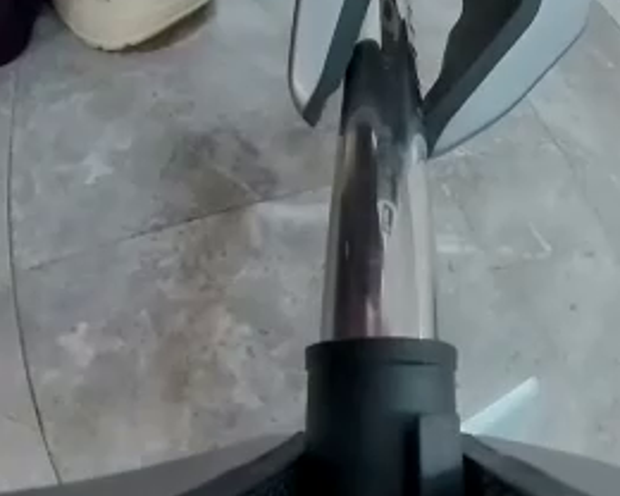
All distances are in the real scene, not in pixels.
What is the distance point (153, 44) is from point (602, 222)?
388mm

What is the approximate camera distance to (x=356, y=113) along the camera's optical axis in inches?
4.64

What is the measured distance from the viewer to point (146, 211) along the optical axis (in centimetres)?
19.5

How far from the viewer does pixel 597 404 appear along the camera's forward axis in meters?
0.19

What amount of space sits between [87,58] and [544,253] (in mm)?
358

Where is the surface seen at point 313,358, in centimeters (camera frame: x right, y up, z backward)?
(0.0, -3.1, -9.8)

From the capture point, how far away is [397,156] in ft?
0.35

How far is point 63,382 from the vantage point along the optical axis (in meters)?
0.16

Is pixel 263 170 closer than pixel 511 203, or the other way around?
pixel 263 170

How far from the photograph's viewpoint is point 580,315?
212 mm

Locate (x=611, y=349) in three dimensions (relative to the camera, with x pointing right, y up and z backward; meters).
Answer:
(0.222, -0.078, -0.205)

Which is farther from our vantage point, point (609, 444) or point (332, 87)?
point (609, 444)

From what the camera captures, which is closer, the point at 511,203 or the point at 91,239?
the point at 91,239

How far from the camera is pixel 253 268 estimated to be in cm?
19.2

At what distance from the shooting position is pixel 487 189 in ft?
0.78

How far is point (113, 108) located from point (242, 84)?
8.4 cm

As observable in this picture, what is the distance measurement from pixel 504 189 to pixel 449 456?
8.52 inches

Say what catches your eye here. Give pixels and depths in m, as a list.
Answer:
- tube [387,211]: 0.108 m
- black collar [382,451]: 0.080 m
